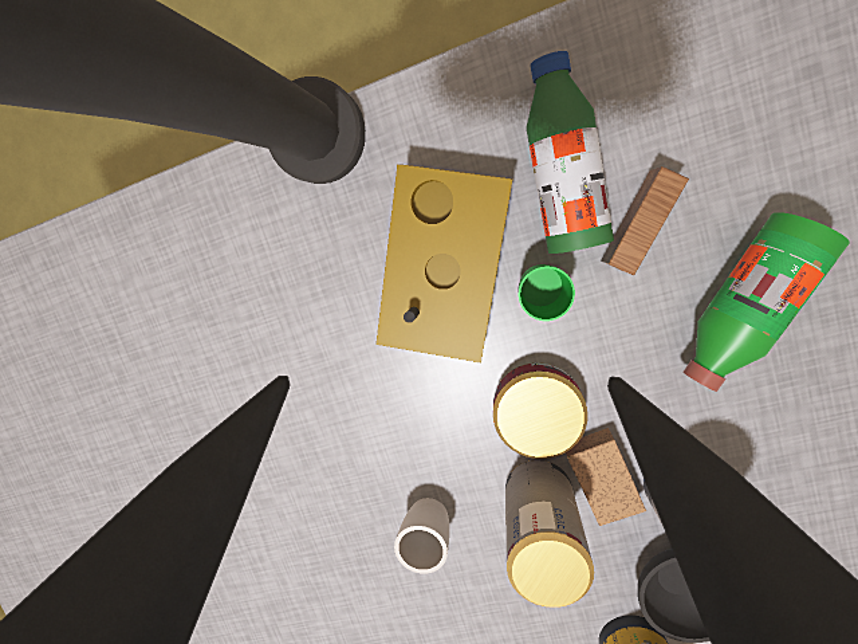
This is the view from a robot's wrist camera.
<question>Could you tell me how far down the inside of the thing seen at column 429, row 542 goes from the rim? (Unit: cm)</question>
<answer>5.2</answer>
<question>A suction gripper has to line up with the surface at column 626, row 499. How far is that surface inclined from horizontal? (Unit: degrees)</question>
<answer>0</answer>
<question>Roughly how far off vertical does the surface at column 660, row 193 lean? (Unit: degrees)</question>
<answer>90</answer>
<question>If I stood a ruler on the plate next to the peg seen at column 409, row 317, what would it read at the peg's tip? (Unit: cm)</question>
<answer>2.3</answer>
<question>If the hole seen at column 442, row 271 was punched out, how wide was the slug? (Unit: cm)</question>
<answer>3.1</answer>
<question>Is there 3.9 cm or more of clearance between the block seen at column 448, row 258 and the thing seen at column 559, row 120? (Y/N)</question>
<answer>N</answer>
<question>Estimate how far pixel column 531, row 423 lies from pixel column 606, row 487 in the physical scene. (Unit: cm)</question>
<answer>9.5</answer>
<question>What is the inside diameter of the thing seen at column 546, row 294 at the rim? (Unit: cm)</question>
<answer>4.2</answer>
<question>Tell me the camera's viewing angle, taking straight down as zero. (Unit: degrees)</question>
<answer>14</answer>
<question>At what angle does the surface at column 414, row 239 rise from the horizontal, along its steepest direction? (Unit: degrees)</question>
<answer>0</answer>
